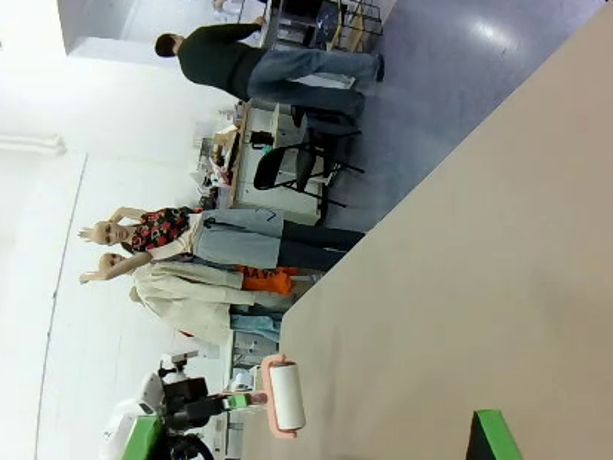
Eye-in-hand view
Is the spot at column 37, row 61 farther from the camera than the spot at column 279, row 301?
Answer:
Yes.
Estimate how far from the lens the spot at column 606, row 245 is. (Unit: m) Number only.
Answer:
0.32
I want to know how far the spot at column 37, row 61 is from the spot at column 606, row 245. (Unit: m) Number only.
Answer:
4.88
